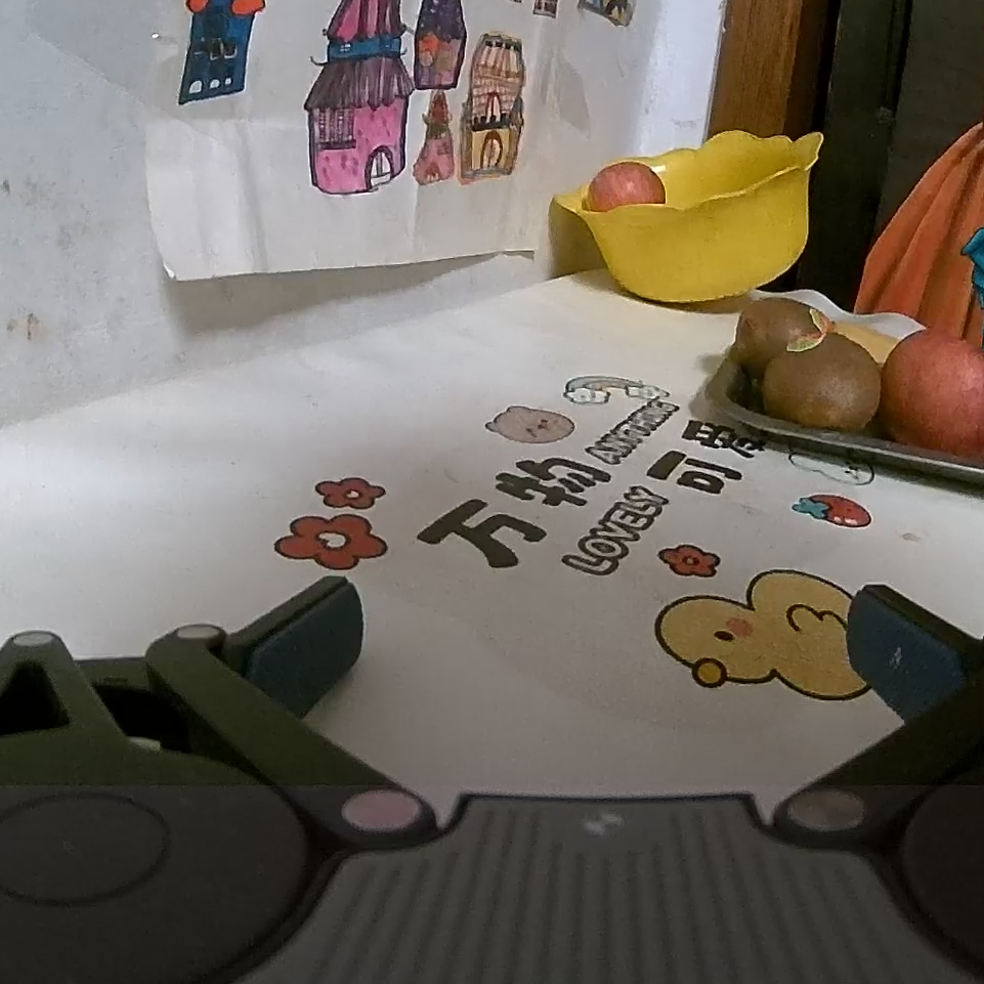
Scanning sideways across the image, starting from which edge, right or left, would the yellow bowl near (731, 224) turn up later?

Left

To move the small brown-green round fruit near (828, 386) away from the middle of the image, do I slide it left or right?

Right

